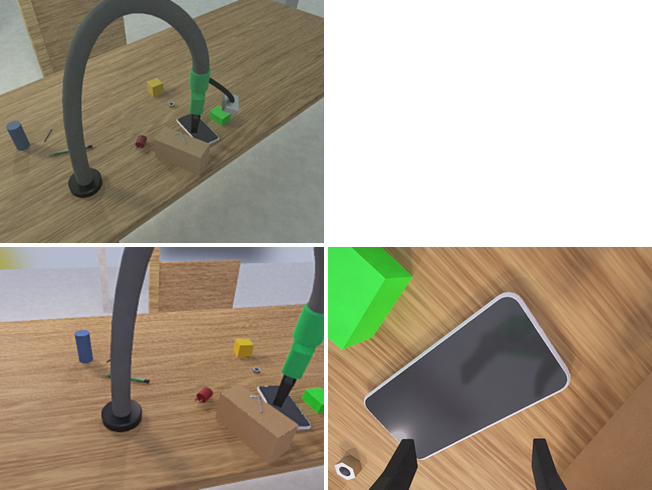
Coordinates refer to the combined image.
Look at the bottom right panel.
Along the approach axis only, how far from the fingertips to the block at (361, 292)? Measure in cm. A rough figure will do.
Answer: 3 cm
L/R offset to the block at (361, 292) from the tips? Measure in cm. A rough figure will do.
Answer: 6 cm to the left
